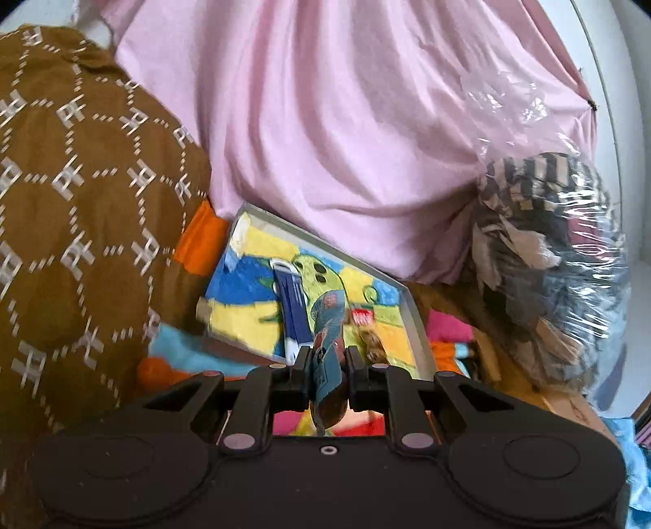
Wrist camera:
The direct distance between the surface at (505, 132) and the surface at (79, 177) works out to 70cm.
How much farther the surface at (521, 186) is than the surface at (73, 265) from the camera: 25cm.
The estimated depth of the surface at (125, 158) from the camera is 22cm.
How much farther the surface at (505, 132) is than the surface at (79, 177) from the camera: 31cm.
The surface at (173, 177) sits 28cm from the camera.
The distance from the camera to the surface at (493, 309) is 59cm.
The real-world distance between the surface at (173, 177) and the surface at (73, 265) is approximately 15cm.
